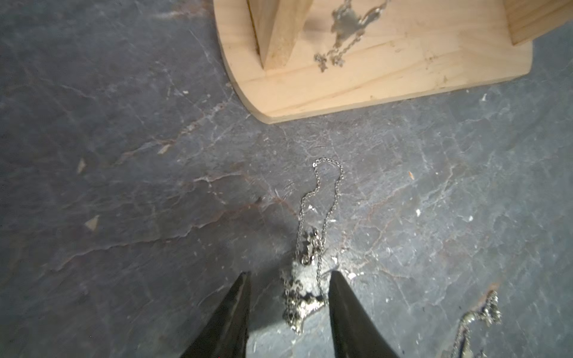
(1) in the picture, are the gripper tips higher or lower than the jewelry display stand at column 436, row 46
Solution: In the picture, the gripper tips appear lower than the jewelry display stand at column 436, row 46.
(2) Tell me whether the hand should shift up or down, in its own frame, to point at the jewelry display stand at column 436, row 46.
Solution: Move up.
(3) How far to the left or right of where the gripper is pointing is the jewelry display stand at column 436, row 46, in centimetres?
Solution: It's 10.2 cm right.
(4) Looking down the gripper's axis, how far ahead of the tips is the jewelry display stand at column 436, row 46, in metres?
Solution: Around 0.098 m to go.
